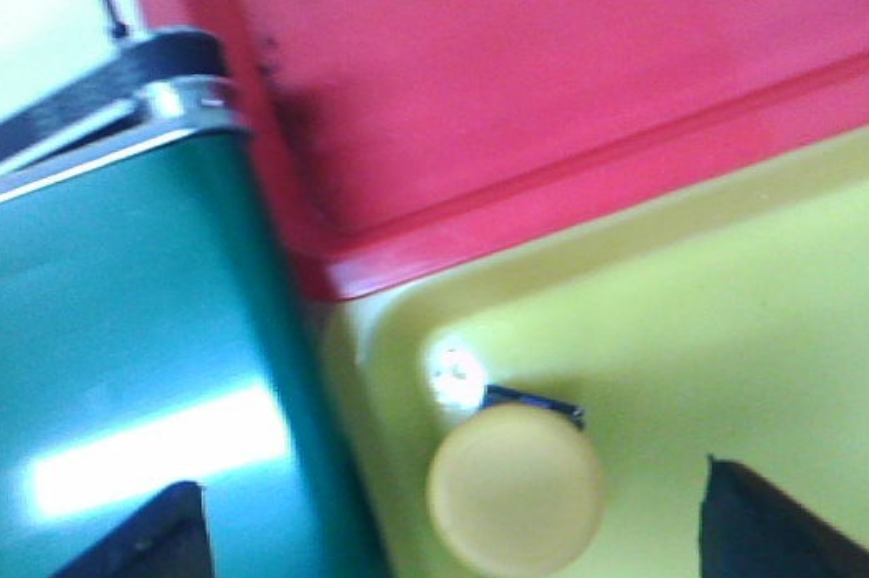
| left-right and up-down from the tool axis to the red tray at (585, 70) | Right by 1.5 inches / up by 2.1 inches. |
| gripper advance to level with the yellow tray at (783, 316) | 5.2 inches. |
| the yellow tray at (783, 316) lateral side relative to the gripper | Right. |
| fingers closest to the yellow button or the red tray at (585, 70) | The yellow button. |
